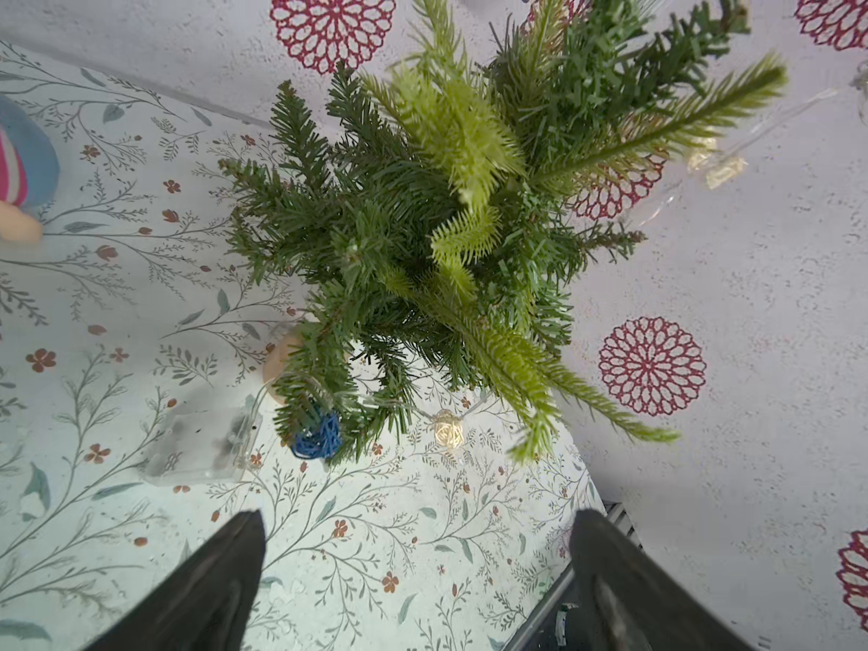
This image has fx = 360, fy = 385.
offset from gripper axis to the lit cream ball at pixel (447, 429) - 0.027 metres right / 0.242 metres down
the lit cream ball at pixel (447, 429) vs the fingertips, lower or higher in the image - higher
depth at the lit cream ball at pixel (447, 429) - 0.472 metres
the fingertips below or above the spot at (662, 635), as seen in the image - above
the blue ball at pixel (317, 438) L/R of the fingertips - left
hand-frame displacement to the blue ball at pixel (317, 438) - 0.058 metres left / 0.052 metres down / 0.086 metres forward
